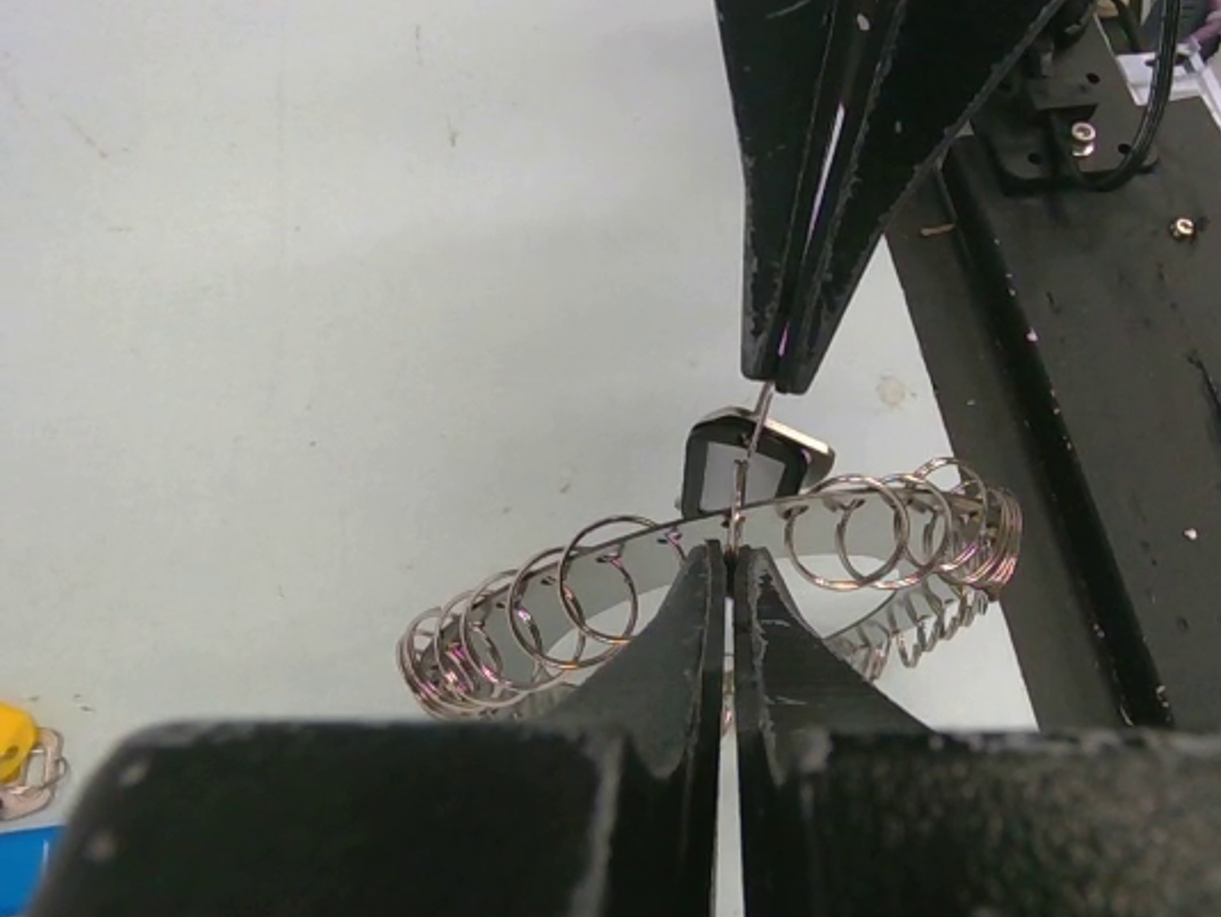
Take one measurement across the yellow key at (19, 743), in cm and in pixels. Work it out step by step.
True size ≈ 1.8 cm
Endpoints: (19, 710), (19, 774)
Size in pixels = 774 − 710 = 64 px
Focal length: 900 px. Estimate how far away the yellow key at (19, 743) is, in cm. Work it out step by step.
Distance from the camera = focal length × true size ÷ size in pixels = 900 × 1.8 ÷ 64 = 25.3 cm
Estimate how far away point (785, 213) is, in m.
0.12
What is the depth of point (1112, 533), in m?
0.30
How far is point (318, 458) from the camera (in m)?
0.30
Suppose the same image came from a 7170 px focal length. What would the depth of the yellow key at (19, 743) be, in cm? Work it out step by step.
Distance from the camera = focal length × true size ÷ size in pixels = 7170 × 1.8 ÷ 64 = 201.7 cm
